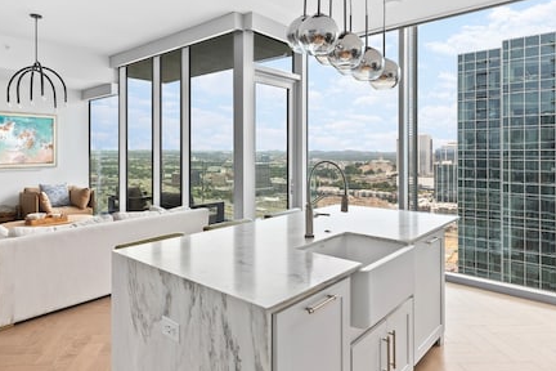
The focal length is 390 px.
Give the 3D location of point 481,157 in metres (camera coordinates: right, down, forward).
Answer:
(1.94, -0.28, 3.92)

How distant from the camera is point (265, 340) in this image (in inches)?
49.9

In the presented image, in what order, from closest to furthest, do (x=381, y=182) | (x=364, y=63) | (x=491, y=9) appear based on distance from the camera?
(x=364, y=63) < (x=491, y=9) < (x=381, y=182)

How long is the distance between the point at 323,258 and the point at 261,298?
578mm

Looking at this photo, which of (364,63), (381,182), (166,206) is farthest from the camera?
(166,206)

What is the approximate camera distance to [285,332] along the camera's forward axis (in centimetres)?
131

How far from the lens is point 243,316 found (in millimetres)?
1307

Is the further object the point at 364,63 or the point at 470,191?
the point at 470,191

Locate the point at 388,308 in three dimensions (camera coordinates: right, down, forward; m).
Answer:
(0.49, 0.55, 1.87)

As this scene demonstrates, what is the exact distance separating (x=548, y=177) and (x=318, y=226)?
2.36 meters

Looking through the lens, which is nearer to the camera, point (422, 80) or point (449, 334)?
point (449, 334)

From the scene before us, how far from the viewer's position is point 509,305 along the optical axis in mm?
3573

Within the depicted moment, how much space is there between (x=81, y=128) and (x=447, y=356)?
6.52m

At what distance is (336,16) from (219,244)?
2.89m

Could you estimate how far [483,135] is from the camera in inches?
153

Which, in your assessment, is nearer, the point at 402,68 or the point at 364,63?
the point at 364,63

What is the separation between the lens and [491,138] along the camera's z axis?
385cm

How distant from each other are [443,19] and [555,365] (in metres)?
3.10

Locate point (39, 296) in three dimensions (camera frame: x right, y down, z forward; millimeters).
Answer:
(-1887, 874, 2957)

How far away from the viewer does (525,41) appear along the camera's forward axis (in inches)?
142

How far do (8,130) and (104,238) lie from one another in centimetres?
392

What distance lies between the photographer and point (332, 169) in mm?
4861

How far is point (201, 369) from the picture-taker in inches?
56.9
